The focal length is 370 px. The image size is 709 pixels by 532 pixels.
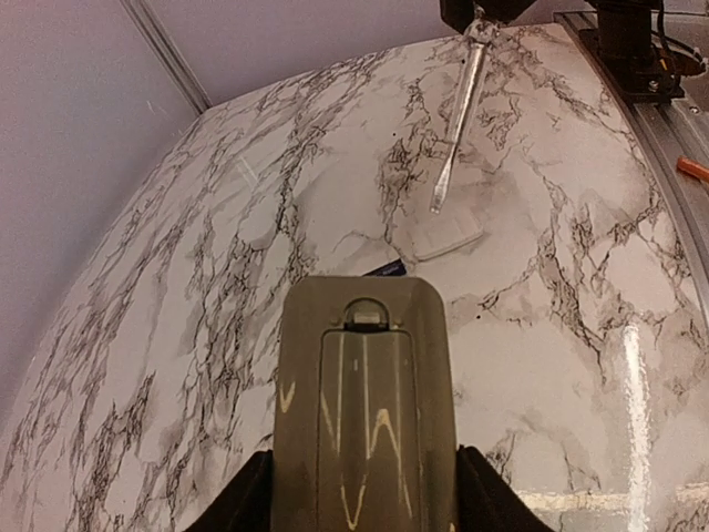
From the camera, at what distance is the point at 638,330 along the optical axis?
0.521ft

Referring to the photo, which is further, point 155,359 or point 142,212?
point 142,212

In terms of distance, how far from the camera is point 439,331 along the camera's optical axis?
0.344 ft

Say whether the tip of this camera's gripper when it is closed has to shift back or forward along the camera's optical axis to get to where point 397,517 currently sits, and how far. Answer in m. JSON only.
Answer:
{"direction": "back", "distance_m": 0.020}

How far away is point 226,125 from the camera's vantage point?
574 millimetres

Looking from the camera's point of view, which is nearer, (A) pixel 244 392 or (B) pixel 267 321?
(A) pixel 244 392

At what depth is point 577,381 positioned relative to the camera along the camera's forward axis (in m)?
0.159

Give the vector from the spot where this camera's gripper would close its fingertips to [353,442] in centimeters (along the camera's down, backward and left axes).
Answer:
(-1.3, 1.0, 0.3)

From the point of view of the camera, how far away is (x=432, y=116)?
349 millimetres

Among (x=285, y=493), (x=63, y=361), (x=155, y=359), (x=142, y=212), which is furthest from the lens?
(x=142, y=212)

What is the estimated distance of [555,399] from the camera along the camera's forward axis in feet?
0.522

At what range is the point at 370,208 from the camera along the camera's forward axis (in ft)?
0.969

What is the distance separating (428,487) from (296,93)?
1.906ft

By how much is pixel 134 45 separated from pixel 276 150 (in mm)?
491

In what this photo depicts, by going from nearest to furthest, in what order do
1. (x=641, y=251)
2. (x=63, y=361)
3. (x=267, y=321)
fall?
(x=641, y=251) → (x=267, y=321) → (x=63, y=361)

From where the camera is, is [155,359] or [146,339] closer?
[155,359]

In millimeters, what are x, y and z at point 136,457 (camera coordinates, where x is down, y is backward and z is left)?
(138, -225, 170)

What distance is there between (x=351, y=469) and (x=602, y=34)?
0.452m

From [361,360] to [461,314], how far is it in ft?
0.421

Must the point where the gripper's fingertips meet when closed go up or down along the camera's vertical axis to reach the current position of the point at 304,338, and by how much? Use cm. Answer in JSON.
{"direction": "up", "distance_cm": 3.6}

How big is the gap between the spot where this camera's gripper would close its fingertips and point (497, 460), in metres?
0.093

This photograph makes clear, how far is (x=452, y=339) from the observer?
20.1 cm

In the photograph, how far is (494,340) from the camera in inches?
7.51

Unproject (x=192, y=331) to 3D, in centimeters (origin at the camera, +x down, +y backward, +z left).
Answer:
(4.8, -28.5, 13.9)

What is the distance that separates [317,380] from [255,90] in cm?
70.2

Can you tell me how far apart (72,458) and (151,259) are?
0.236 metres

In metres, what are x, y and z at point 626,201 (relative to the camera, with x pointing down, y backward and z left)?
(-0.049, -0.207, -0.180)
